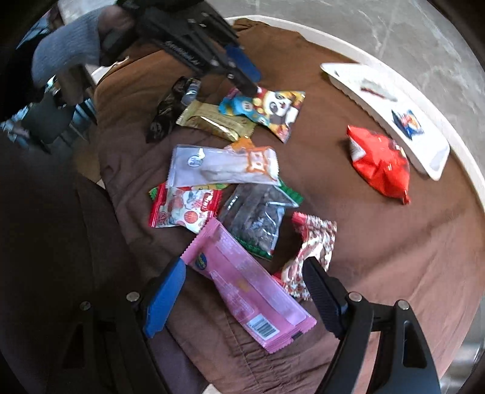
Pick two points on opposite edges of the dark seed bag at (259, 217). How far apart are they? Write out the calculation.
Physical size: about 5.2 cm
Edge pixels: (226, 201), (279, 228)
Apparent size = sqrt((279 - 226)^2 + (228 - 201)^2) = 59 px
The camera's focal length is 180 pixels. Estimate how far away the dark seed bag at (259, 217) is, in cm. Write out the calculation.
Depth = focal length * physical size / apparent size = 180 * 5.2 / 59 = 15.9 cm
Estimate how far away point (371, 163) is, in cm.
16.0
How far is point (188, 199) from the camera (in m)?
0.16
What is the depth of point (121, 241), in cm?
15.9
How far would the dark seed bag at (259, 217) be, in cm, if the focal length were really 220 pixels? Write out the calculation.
Depth = focal length * physical size / apparent size = 220 * 5.2 / 59 = 19.4 cm
